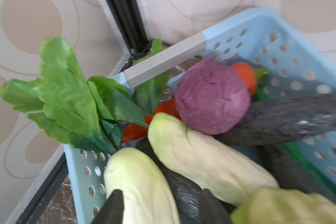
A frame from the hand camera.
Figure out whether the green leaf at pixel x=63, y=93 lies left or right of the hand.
left

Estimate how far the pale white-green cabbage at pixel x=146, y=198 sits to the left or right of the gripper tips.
left by 9 millimetres

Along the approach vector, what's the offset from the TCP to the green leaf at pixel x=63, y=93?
46 millimetres

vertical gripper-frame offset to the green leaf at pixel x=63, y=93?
up by 45 millimetres

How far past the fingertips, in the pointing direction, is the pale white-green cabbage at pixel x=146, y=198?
13 millimetres

